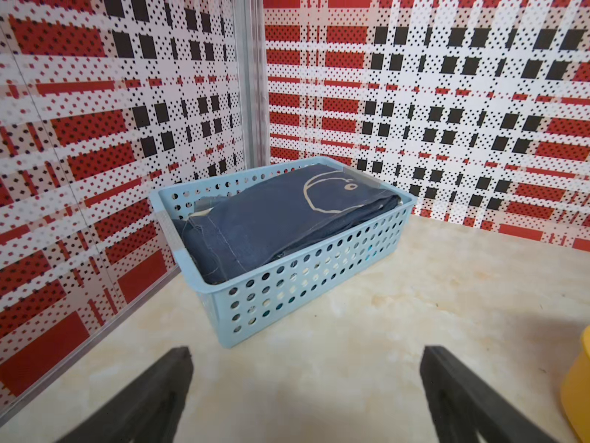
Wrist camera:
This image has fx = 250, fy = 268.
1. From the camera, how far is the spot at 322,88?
Its depth is about 18.1 inches.
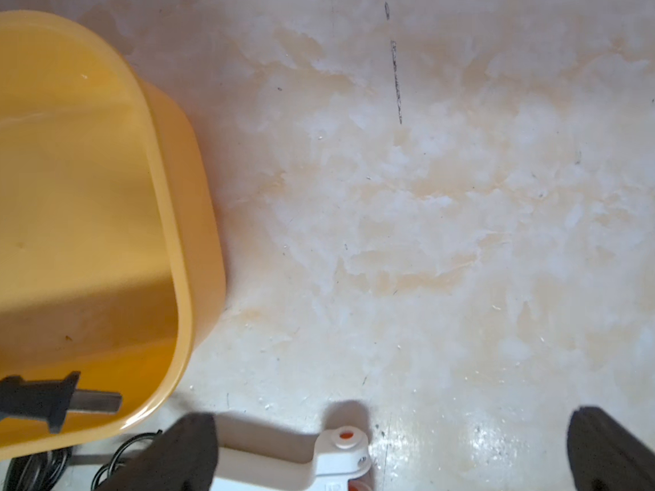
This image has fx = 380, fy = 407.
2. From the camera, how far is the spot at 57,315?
Its depth is about 9.9 inches.
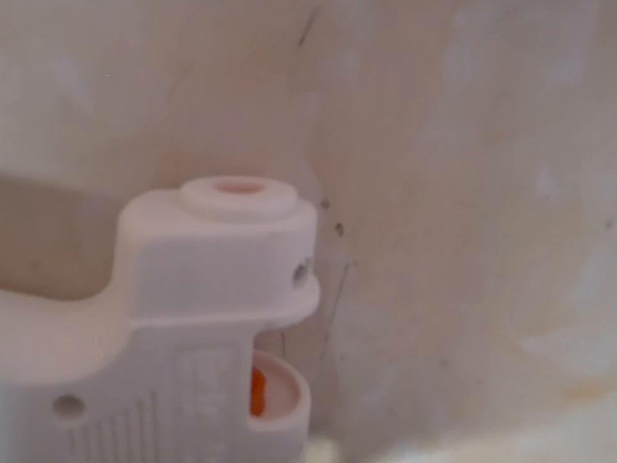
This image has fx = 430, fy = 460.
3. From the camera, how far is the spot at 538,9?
Its depth is about 3.3 inches.
